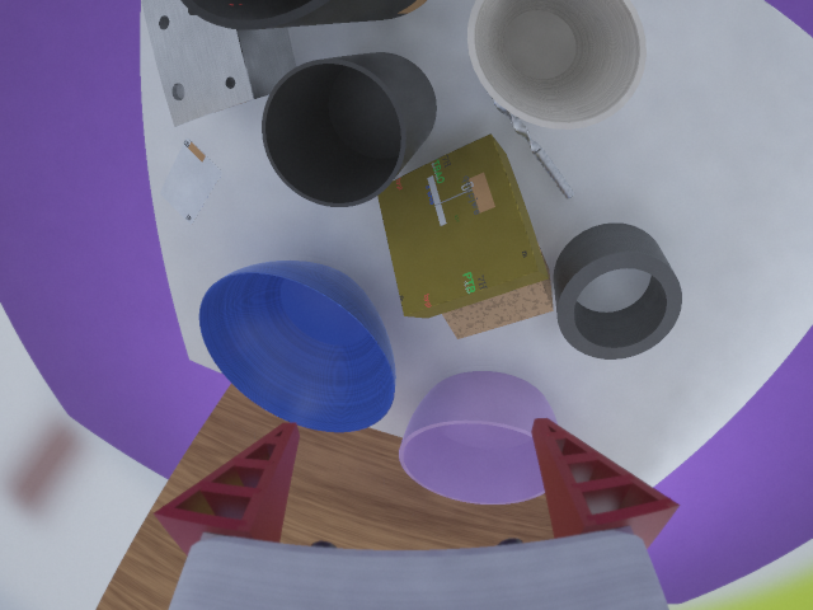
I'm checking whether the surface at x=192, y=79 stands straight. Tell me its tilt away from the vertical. 90°.
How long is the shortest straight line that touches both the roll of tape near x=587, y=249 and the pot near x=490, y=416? 3.3 inches.
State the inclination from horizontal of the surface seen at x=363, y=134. 0°.
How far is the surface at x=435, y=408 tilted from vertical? 4°.
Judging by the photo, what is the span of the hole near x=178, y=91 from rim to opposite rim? 0.5 inches.
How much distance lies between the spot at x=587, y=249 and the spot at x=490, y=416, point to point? 6.7 inches.
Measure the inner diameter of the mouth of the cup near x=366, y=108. 3.2 inches.
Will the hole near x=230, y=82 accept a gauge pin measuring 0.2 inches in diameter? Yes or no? Yes.
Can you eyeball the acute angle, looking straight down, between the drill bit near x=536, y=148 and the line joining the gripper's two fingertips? 48°.
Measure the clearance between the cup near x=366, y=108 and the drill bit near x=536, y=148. 1.5 inches.
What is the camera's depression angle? 50°.
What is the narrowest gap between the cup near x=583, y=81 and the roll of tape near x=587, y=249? 4.4 inches.
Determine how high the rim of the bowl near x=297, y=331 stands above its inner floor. 3.3 inches.
